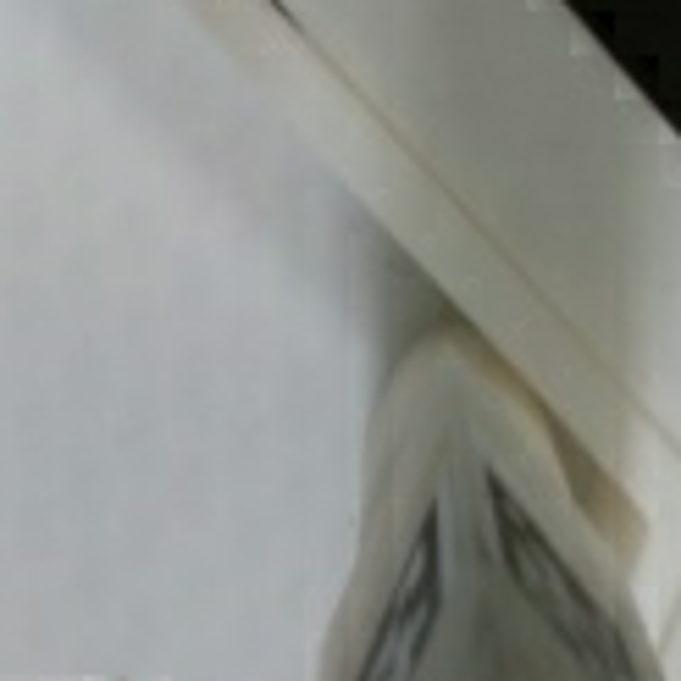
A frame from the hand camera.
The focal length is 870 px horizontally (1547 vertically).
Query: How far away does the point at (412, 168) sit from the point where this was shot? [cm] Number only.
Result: 11.8
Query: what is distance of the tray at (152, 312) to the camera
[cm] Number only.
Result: 15.0
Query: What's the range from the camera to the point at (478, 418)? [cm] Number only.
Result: 11.0
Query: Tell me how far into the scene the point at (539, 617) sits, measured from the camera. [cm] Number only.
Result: 8.1
